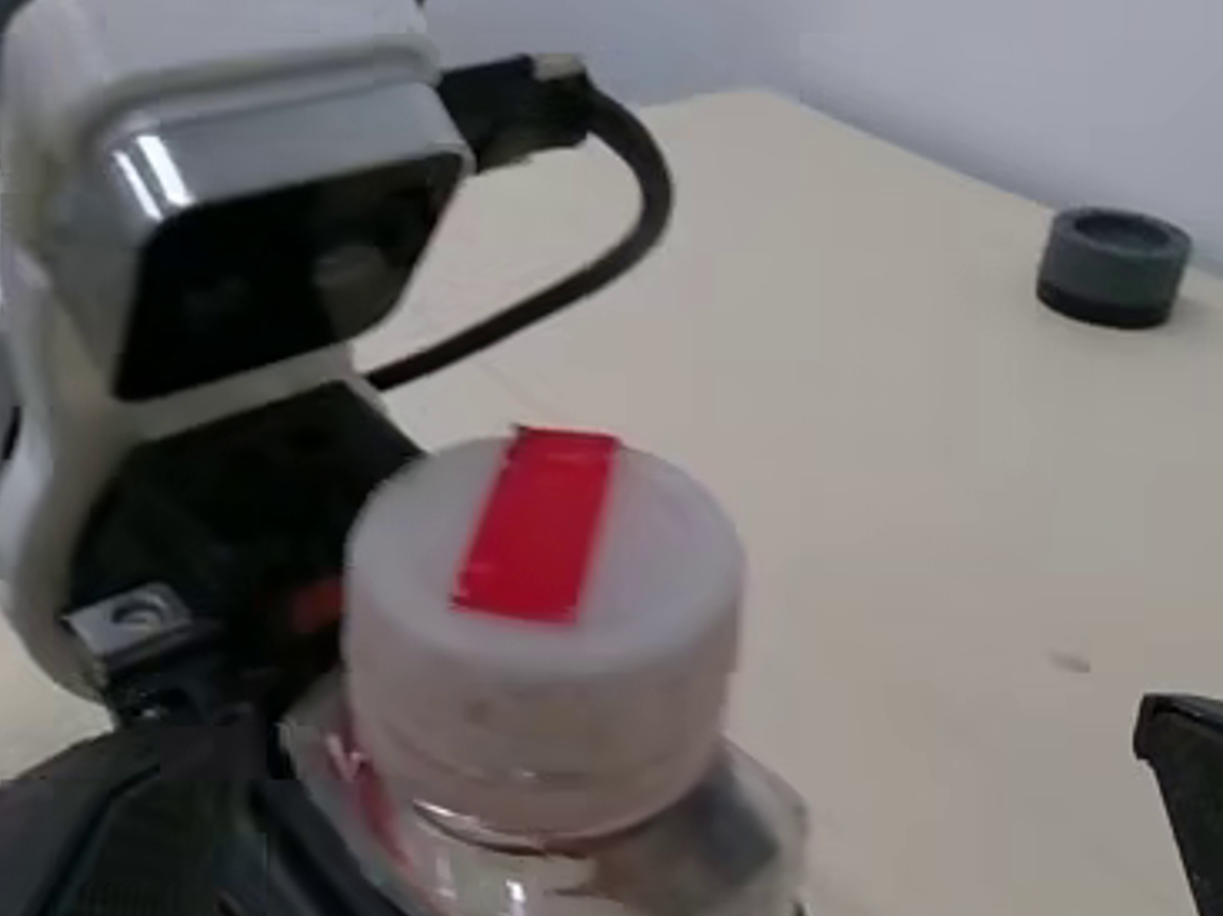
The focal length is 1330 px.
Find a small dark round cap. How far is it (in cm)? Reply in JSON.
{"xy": [1114, 268], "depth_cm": 59.6}
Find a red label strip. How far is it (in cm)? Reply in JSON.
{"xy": [538, 534], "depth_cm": 13.2}
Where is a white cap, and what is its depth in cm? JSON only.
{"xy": [574, 727], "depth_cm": 12.5}
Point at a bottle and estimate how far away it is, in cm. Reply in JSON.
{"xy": [514, 754], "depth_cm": 12.7}
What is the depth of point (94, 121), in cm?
14.2
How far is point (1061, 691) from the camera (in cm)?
39.1
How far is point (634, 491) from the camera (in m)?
0.138
